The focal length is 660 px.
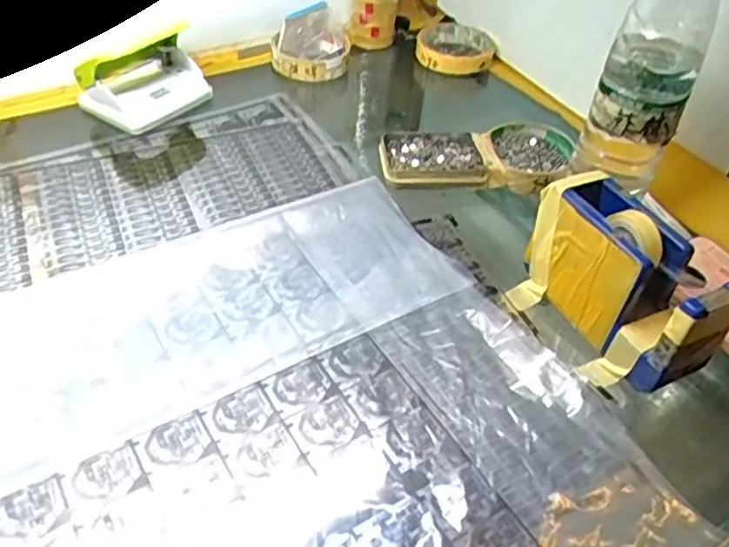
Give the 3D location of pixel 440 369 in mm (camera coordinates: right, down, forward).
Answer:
(48, 61, 421)

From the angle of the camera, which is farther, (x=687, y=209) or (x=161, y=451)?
(x=687, y=209)

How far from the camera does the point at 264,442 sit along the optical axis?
0.375 metres

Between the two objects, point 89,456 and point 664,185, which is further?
point 664,185

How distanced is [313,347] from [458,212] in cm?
45.6

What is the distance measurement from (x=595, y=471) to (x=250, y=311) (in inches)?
9.27

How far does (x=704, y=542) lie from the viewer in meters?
0.351

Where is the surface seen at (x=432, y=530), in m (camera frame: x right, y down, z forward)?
(0.035, 0.132, 0.342)

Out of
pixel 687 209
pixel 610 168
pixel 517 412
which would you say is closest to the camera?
pixel 517 412

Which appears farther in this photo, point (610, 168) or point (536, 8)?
point (536, 8)

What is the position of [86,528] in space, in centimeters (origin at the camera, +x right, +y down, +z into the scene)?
(-13.9, 12.8, 33.3)

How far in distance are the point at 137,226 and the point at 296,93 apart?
0.975 ft

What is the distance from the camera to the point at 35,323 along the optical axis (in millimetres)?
419

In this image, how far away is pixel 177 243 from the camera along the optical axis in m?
0.492

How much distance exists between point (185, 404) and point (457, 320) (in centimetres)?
18.6

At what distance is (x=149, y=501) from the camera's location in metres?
0.344

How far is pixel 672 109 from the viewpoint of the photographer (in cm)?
47.9

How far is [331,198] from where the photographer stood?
21.03 inches

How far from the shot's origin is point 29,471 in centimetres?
35.2

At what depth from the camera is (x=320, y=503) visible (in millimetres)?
349

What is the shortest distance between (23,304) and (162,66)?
319mm

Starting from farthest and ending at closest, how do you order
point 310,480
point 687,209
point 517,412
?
point 687,209 > point 517,412 > point 310,480

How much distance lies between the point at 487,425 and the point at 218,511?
15.9cm
